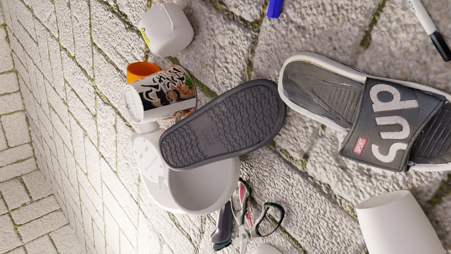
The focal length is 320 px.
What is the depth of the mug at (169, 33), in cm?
62.3
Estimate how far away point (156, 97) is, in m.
0.651
